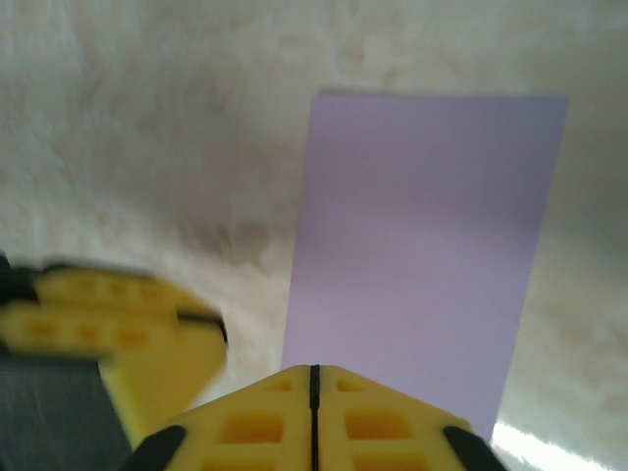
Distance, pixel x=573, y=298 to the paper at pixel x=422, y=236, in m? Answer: About 0.05m, straight-line.
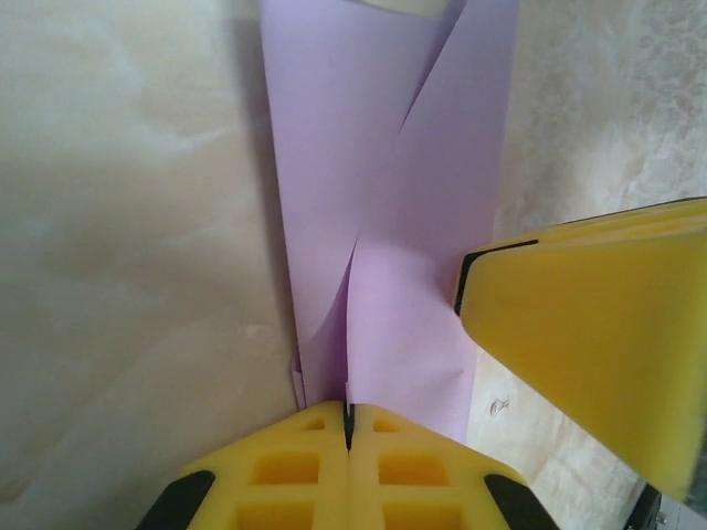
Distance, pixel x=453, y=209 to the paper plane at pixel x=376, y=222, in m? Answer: About 0.03m, straight-line.
